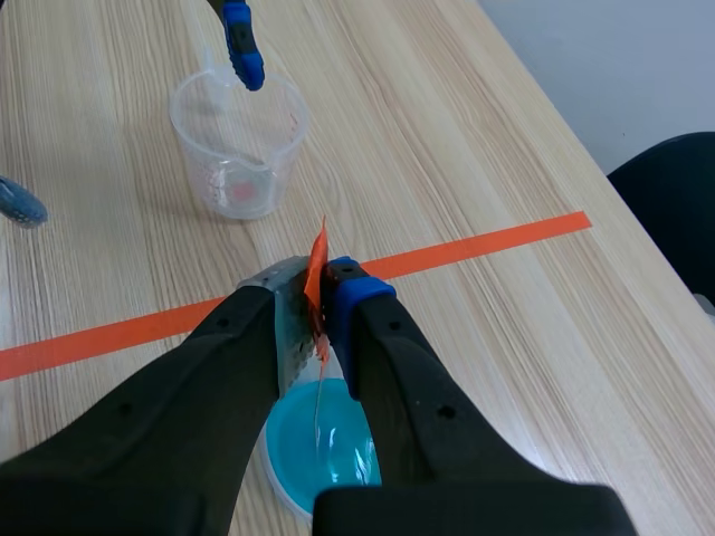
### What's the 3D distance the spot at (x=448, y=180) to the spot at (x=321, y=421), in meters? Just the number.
0.264

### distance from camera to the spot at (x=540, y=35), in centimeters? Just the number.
83.7

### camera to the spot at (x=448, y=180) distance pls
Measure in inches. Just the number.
17.2

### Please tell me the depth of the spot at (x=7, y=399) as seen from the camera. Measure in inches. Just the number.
10.5

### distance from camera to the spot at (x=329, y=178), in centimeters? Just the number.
40.5

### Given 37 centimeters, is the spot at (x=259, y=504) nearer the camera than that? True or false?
true

